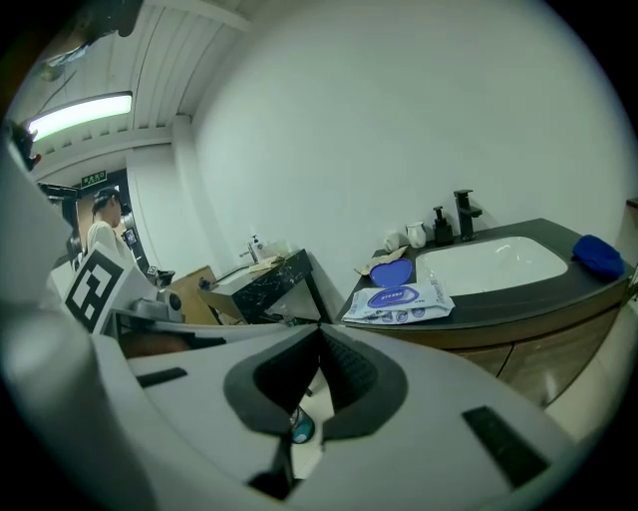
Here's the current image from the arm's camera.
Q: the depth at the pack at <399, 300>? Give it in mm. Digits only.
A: 272
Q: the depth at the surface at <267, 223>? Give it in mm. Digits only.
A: 1006
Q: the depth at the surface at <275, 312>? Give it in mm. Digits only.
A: 1176
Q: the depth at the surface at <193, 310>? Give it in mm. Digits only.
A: 1262
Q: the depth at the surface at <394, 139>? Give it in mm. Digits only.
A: 474
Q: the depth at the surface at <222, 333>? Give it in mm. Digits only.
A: 80
